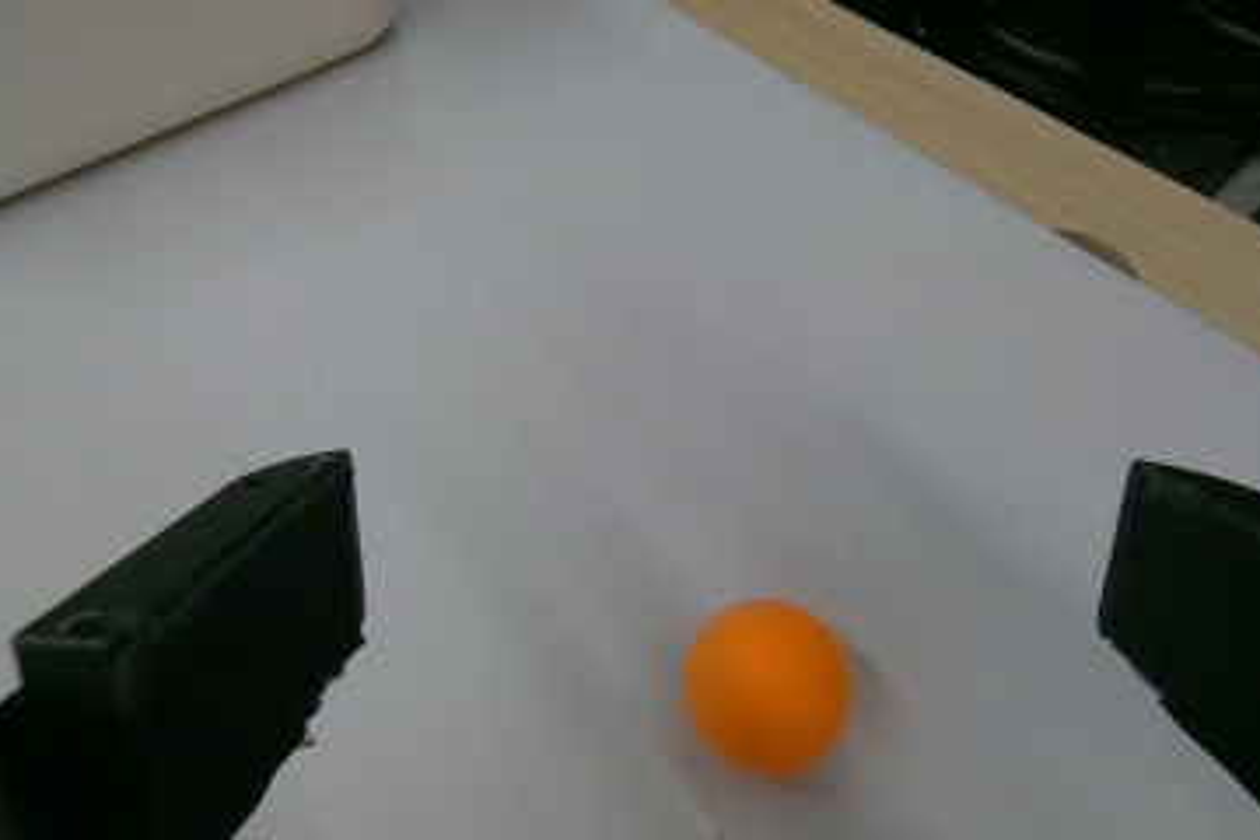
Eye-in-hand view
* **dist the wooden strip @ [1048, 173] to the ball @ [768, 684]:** 296 millimetres
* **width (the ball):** 38 millimetres
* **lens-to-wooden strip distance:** 346 millimetres
